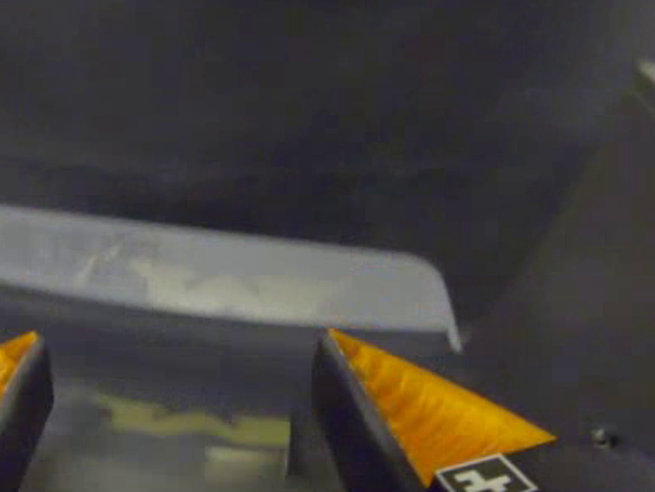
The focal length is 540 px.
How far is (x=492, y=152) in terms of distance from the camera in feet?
2.378

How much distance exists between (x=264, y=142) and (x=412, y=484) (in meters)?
0.602

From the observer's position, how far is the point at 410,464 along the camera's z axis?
0.100 m

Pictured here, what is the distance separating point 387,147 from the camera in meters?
0.690

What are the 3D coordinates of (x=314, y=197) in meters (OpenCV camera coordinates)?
(-0.018, -0.077, 0.749)

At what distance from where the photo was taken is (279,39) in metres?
0.530

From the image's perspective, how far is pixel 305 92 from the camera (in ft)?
1.961

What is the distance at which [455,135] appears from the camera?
27.15 inches

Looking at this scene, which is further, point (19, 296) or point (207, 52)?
point (207, 52)

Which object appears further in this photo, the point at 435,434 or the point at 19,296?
the point at 19,296

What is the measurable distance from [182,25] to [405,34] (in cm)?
24.7

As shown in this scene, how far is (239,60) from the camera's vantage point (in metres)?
0.546

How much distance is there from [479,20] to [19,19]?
51.8cm

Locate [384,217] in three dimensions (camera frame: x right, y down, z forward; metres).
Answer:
(0.085, -0.046, 0.805)

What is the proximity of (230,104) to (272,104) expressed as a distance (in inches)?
1.94

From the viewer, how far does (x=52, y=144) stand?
606 mm

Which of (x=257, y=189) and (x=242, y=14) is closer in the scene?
(x=242, y=14)
